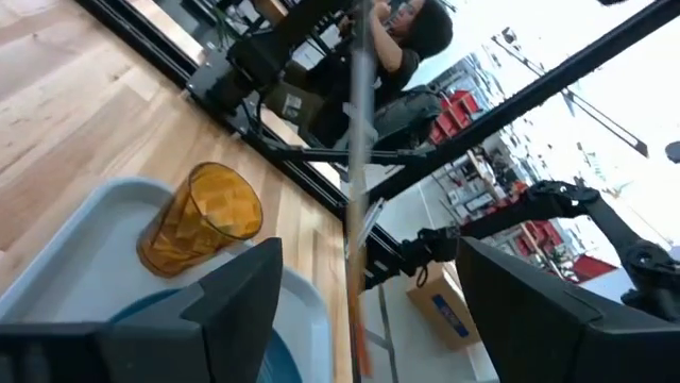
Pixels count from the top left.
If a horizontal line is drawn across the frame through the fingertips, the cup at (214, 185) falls above it.
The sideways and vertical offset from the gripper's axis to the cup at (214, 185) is 5.9 in left and 2.5 in down.
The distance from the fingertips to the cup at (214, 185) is 11.9 in.
